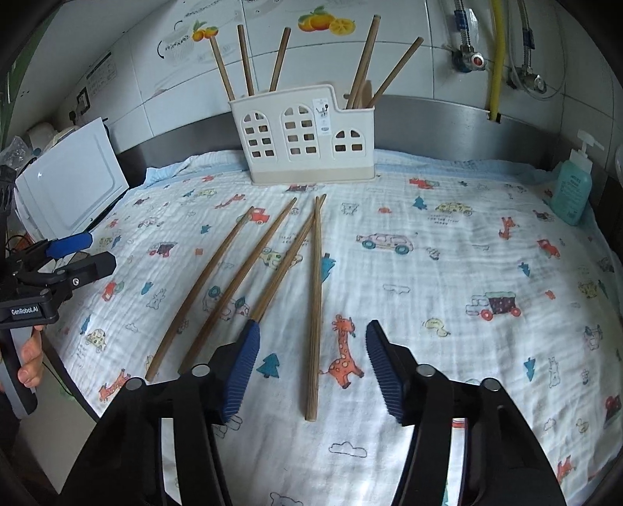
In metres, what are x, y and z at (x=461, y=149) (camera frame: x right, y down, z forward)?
(0.281, -0.216, 0.344)

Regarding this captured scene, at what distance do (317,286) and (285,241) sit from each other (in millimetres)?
73

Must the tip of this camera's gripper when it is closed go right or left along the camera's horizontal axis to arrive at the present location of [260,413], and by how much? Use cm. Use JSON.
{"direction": "left", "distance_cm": 3.3}

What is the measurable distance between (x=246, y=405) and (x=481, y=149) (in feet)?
1.70

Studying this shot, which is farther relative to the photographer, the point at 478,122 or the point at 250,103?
the point at 478,122

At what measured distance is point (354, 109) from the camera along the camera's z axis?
24.8cm

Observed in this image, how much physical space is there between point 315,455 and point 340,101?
1.288 feet

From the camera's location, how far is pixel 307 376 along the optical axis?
0.15 m

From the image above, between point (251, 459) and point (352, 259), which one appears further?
point (352, 259)

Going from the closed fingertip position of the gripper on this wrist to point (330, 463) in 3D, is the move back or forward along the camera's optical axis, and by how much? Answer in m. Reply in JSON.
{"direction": "back", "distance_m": 0.026}

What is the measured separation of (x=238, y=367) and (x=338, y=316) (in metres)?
0.11

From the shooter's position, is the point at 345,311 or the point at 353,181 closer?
the point at 345,311

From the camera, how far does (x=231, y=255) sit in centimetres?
24.3

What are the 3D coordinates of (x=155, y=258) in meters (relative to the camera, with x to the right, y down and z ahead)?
(-0.200, -0.008, 0.263)

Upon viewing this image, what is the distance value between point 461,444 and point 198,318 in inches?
8.76

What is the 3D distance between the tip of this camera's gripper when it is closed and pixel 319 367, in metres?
0.04

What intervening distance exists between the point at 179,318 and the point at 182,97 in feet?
1.66

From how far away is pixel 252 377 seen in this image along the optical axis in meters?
0.15

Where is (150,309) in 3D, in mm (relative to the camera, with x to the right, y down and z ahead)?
(-165, 46, 204)

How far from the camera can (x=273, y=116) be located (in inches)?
10.53

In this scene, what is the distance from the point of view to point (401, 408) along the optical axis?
6.4 cm

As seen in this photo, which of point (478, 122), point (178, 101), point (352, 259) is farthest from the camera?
point (178, 101)

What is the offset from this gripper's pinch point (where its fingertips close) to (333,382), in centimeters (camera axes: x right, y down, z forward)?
(1.4, 3.9, 1.3)

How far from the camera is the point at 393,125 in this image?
356mm

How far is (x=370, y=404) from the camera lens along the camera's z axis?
0.13 metres

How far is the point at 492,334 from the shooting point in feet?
0.46

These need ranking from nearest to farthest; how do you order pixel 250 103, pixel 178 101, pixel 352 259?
pixel 352 259
pixel 250 103
pixel 178 101
